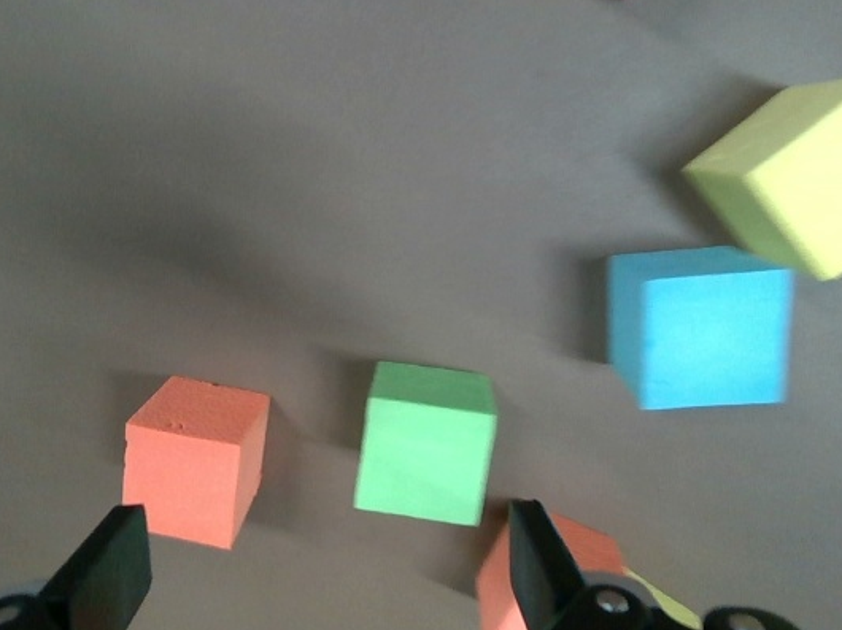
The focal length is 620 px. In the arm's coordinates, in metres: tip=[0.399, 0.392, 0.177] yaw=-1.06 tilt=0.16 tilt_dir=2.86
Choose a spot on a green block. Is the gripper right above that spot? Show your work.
Green block: at (424, 440)
Going straight down, the gripper lands at: (385, 323)
Error right in the picture ~ 0.023 m
Error up in the picture ~ -0.038 m
Picture right, in the arm's axes = (cos(yaw), sin(yaw)) = (cos(-1.06), sin(-1.06)) = (0.489, -0.872)
Picture up, in the arm's axes = (-sin(yaw), cos(yaw)) = (0.872, 0.489)
Move = error right * picture right + error up * picture up = 0.023 * (0.489, -0.872) + (-0.038) * (0.872, 0.489) = (-0.022, -0.039) m
Target = tip + move = (0.399, 0.392) + (-0.022, -0.039) = (0.377, 0.353) m
Length of the move = sqrt((-0.022)**2 + (-0.039)**2) = 0.045 m
Lined up (within 0.02 m)? 0.045 >= 0.02, so no
